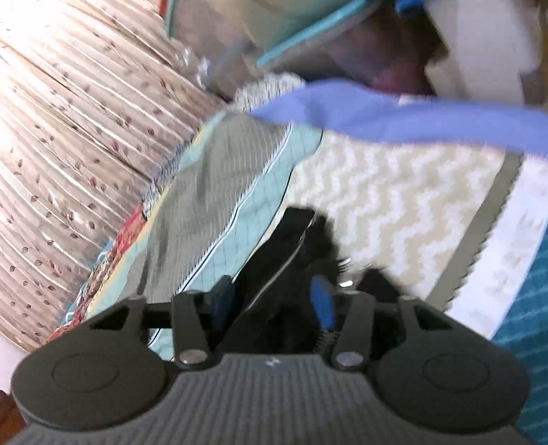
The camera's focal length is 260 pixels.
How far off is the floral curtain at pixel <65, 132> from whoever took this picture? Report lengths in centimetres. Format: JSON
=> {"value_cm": 84.2}
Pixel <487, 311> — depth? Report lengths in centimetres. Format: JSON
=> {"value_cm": 14.5}
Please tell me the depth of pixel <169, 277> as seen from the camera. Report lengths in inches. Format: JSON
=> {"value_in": 14.9}
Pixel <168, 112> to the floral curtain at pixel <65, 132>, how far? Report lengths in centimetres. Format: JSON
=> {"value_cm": 50.0}
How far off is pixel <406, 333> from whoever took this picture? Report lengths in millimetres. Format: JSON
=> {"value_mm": 62}
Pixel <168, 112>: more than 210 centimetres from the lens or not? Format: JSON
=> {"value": false}
